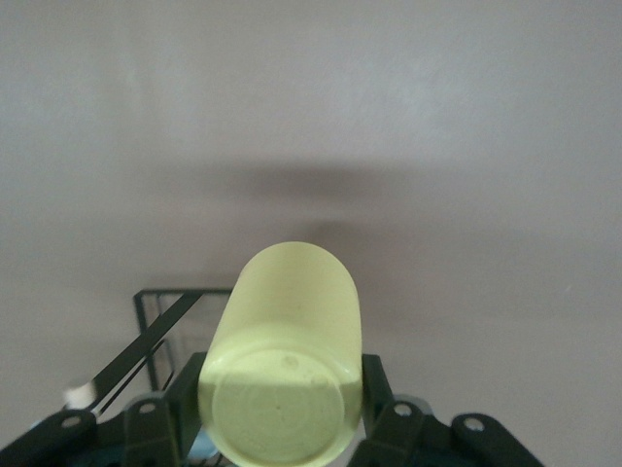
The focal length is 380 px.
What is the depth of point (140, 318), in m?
0.40
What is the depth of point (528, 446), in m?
0.39
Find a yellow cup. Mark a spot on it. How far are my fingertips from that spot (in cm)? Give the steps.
Where the fingertips would meet: at (288, 372), depth ~ 16.4 cm
Yellow cup: at (285, 358), depth ~ 12.3 cm
Forward = object depth - fingertip depth = 12.3 - 16.4 = -4.1 cm
Right of the fingertips ~ 0.2 cm
Down from the fingertips ~ -1.9 cm
Total distance = sqrt(forward**2 + right**2 + down**2) = sqrt((-4.1)**2 + 0.2**2 + (-1.9)**2) = 4.5 cm
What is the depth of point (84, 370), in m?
0.43
